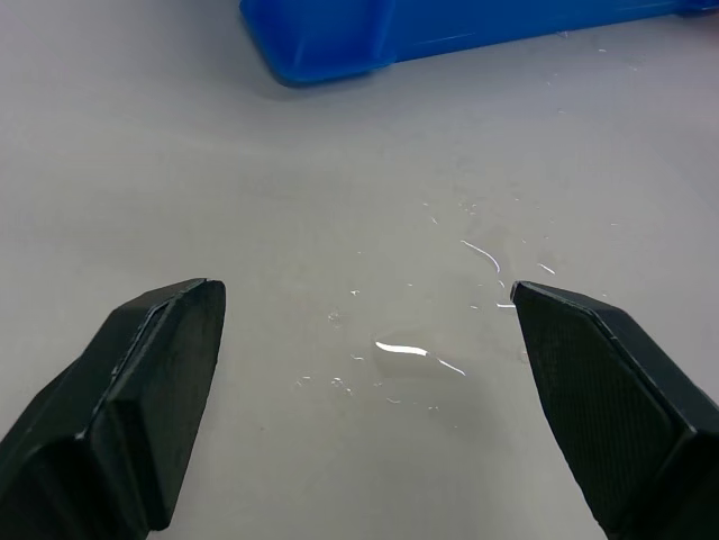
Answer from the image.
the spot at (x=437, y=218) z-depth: 16 cm.
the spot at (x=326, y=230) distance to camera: 15 cm.
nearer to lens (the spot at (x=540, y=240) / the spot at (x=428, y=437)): The spot at (x=428, y=437).
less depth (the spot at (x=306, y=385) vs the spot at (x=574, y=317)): The spot at (x=574, y=317).
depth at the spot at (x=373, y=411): 12 cm.
